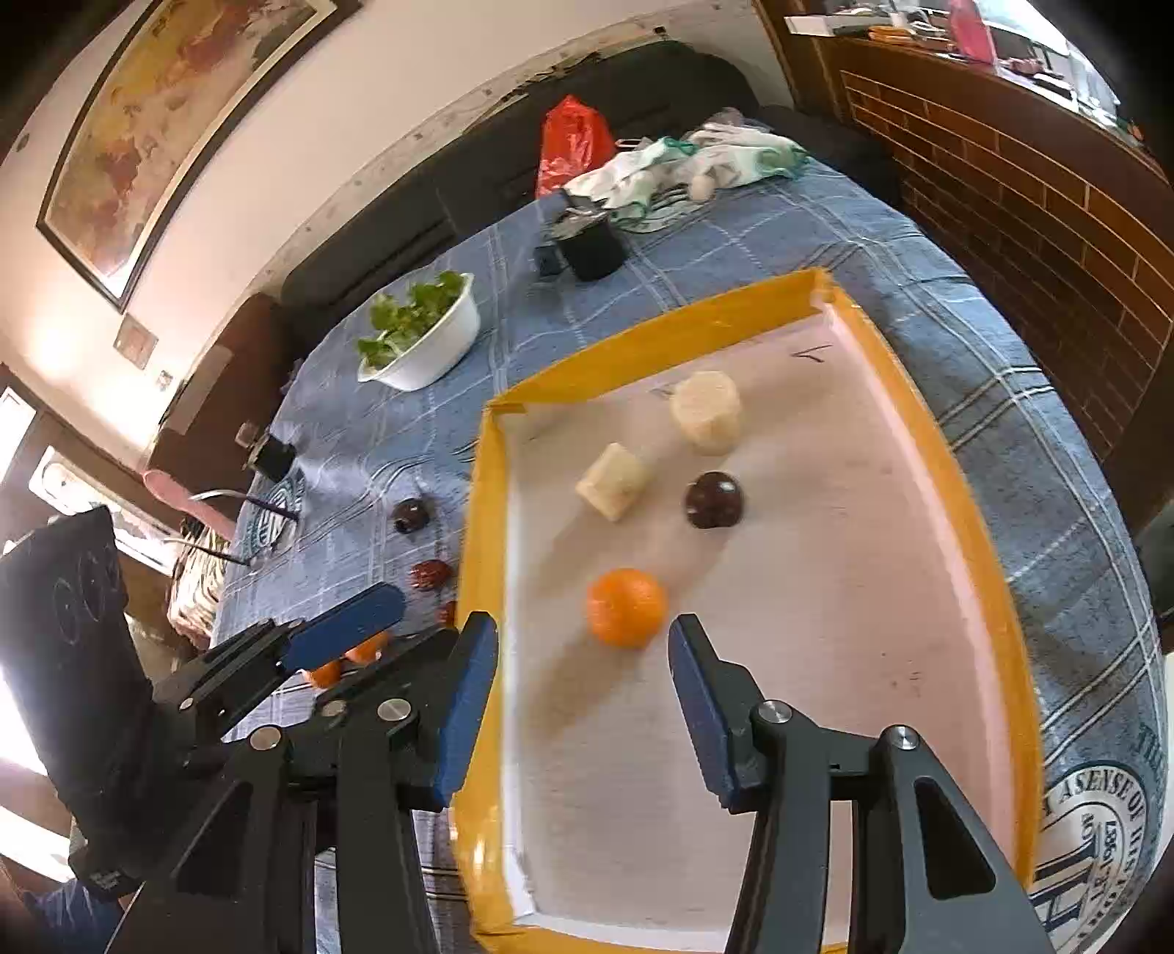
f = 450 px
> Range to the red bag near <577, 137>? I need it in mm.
741 mm
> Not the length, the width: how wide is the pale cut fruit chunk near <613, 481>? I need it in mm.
29 mm
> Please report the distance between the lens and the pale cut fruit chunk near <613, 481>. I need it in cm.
22.9 cm
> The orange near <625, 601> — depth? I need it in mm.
192 mm
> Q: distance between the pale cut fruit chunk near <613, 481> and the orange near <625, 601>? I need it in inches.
2.6 in
